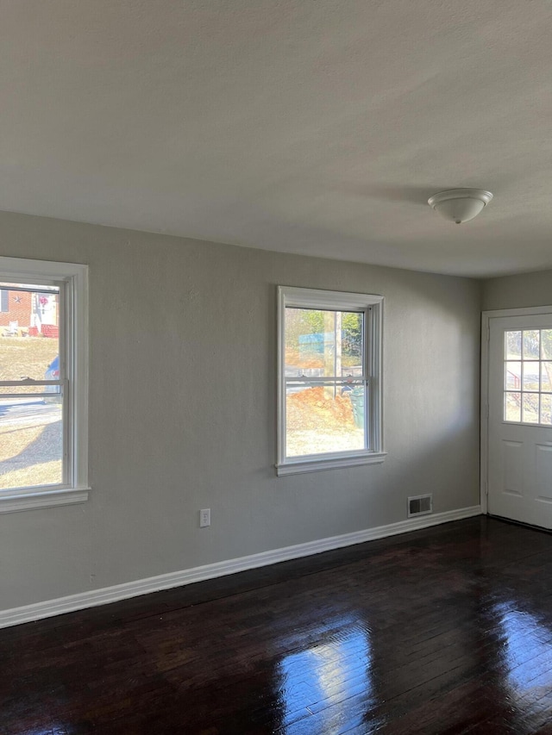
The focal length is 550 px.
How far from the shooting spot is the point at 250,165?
2375 millimetres

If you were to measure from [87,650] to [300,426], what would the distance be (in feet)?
7.18

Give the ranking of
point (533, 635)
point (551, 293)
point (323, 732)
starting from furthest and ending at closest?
point (551, 293) > point (533, 635) > point (323, 732)

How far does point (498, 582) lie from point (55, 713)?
2809 mm

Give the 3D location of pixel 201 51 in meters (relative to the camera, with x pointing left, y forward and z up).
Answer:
(0.21, 1.52, 0.88)

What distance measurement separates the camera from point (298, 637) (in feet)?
9.74

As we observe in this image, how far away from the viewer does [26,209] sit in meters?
3.07

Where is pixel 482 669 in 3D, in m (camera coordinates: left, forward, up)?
(-0.99, 2.64, -1.45)

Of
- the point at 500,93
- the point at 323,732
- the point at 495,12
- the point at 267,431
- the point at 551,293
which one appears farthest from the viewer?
the point at 551,293

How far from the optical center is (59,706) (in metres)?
2.36

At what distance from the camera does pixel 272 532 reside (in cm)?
413

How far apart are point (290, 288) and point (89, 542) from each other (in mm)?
2256

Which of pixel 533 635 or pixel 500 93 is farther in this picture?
pixel 533 635

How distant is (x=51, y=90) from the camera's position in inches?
68.0

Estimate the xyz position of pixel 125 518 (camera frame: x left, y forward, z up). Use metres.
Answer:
(0.96, 3.51, -0.97)

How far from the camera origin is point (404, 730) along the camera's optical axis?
86.9 inches

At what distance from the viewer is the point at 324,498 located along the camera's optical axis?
174 inches

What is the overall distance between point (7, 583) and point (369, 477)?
9.25 feet

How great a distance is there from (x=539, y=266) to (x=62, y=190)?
3972 mm

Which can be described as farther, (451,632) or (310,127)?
(451,632)

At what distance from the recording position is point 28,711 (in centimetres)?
233

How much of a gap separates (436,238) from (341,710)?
9.38ft

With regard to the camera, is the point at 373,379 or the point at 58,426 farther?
the point at 373,379
